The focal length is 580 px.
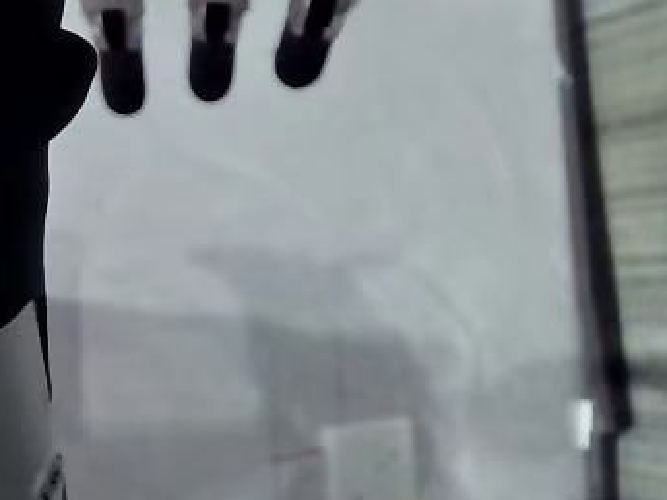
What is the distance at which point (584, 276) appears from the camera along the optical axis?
2.098 ft

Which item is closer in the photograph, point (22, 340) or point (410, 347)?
point (22, 340)

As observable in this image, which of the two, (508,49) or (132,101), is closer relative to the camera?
(132,101)

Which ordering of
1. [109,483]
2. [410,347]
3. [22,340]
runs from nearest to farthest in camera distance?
[22,340] < [109,483] < [410,347]

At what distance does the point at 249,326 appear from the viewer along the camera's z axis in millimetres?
343

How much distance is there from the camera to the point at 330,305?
0.392 metres

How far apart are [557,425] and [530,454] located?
4.9cm

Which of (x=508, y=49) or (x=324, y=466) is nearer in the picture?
(x=324, y=466)

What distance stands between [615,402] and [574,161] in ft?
0.782

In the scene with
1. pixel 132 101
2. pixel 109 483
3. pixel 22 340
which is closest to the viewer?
pixel 22 340

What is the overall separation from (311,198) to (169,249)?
11.2cm

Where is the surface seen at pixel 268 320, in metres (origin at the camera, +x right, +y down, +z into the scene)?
(-0.039, 0.042, 0.354)

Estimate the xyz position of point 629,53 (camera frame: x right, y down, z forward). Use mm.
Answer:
(295, -203, 641)

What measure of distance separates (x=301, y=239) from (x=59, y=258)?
0.518ft

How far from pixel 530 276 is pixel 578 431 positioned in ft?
0.518

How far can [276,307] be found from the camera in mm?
359

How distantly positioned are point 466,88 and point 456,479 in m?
0.311

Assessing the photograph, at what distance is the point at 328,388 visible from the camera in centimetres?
38.8

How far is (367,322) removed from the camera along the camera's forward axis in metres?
0.416

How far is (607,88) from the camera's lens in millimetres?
655

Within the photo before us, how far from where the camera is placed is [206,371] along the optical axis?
321mm

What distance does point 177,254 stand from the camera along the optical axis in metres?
0.309

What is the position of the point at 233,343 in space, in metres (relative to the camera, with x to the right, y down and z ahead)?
(-0.057, 0.053, 0.335)
